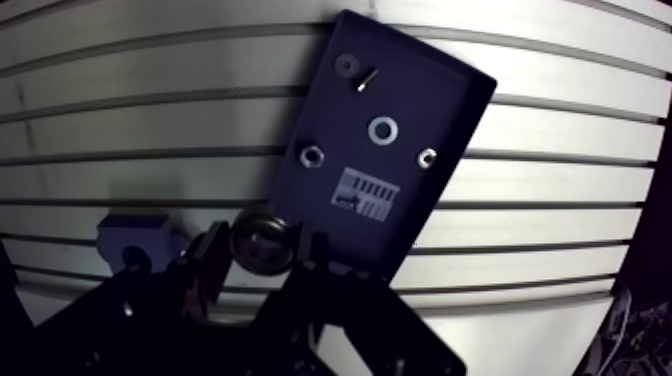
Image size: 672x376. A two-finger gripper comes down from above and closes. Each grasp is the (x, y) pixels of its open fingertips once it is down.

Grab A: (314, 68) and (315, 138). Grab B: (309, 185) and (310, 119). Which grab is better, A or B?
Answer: B

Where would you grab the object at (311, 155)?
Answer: [[289, 148], [336, 158]]

